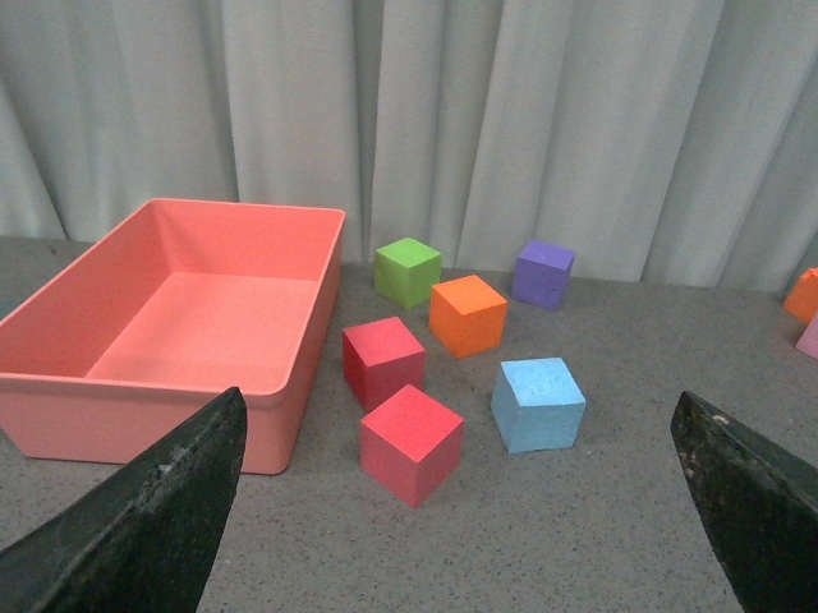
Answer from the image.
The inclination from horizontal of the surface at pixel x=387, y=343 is 1 deg.
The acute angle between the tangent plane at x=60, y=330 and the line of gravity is 2 deg.
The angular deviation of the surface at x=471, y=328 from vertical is 1 deg.
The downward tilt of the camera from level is 33 deg.
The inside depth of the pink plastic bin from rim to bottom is 10 cm.
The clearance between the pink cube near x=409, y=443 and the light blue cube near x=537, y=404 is 5 cm.
